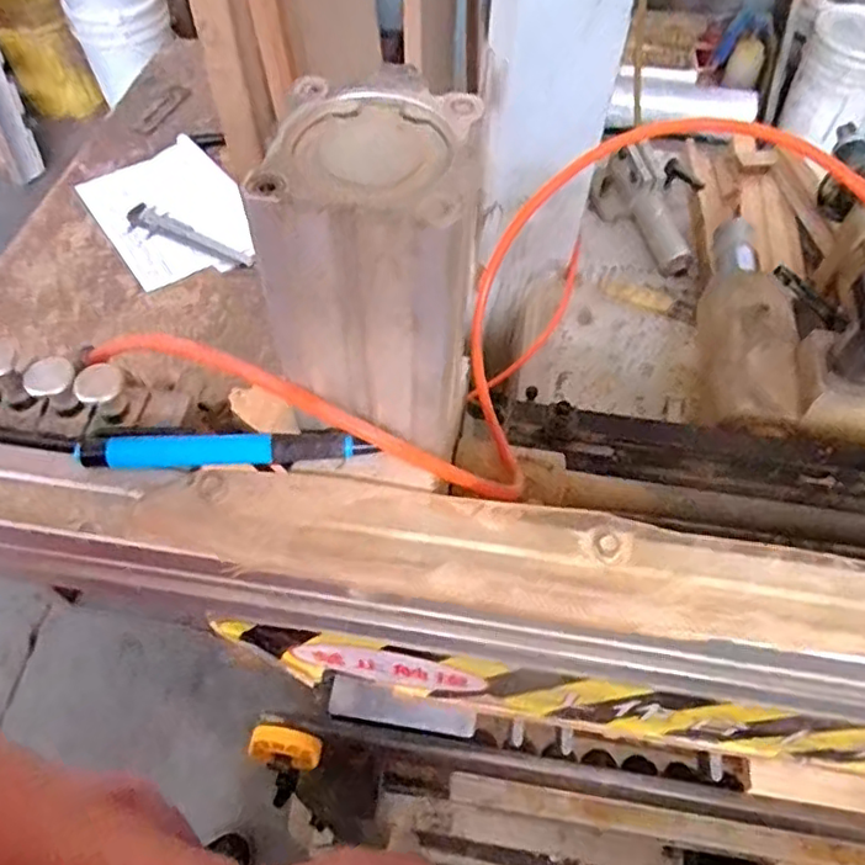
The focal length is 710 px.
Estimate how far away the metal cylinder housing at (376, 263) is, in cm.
26.2
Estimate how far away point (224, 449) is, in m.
0.281
